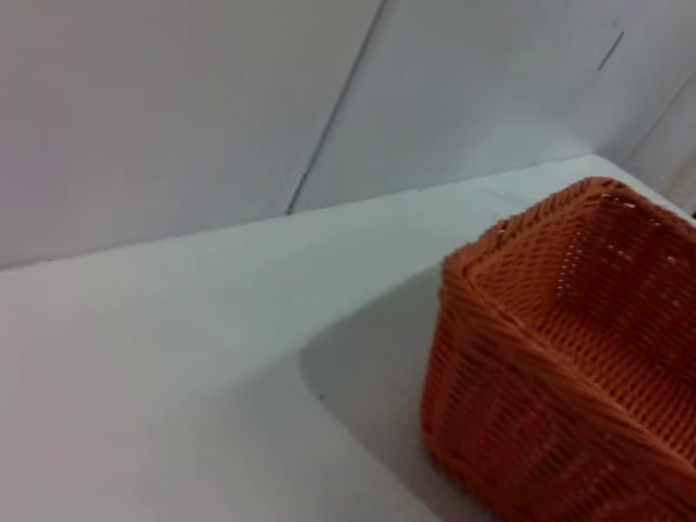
What distance separates pixel 257,492 from the camera?
Answer: 264mm
how far is pixel 693,471 from pixel 270,83 in real life
Answer: 255mm
From the camera's point of view, is pixel 20,387 or pixel 404,393 farther away?
Answer: pixel 404,393
How far does pixel 669,290 lie from the point of view of this shot?
Answer: 456mm
Find the distance between pixel 270,83 and the camera.
Answer: 344mm
what depth is pixel 693,471 at
Answer: 223mm
